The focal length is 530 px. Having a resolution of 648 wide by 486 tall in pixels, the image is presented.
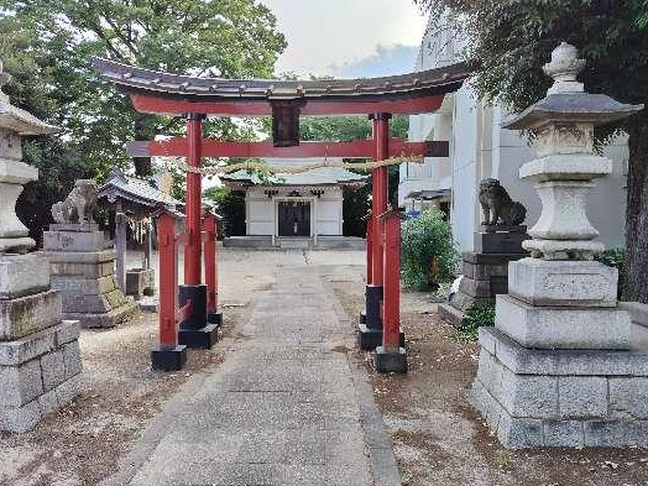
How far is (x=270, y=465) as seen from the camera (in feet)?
13.0

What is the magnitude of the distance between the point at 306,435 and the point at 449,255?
1037 centimetres

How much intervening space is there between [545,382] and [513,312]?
70cm

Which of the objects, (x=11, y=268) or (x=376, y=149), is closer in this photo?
(x=11, y=268)

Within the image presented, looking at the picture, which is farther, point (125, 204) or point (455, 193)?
point (455, 193)

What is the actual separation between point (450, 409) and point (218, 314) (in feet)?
16.4

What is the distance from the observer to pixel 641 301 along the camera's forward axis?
822 centimetres

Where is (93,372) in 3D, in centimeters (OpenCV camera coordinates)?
(-294, 165, 659)

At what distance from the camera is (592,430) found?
14.3ft

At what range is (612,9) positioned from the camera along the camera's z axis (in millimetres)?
6605

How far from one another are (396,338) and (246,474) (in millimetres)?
3341

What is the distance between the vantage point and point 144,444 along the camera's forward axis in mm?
4347

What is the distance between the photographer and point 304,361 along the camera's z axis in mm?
7098

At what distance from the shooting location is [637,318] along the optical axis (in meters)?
6.48

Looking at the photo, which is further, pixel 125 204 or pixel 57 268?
pixel 125 204

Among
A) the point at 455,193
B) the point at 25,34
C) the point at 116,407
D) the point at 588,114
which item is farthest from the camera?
the point at 25,34

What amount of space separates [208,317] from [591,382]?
6125mm

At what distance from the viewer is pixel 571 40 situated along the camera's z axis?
22.6ft

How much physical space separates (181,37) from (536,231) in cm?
1833

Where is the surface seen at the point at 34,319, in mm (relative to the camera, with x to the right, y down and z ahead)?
(-2771, 733, 4932)

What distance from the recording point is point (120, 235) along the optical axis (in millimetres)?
11669

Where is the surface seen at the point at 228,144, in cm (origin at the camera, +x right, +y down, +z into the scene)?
(-155, -159, 851)

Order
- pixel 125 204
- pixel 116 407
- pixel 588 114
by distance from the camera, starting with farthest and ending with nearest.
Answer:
pixel 125 204
pixel 116 407
pixel 588 114
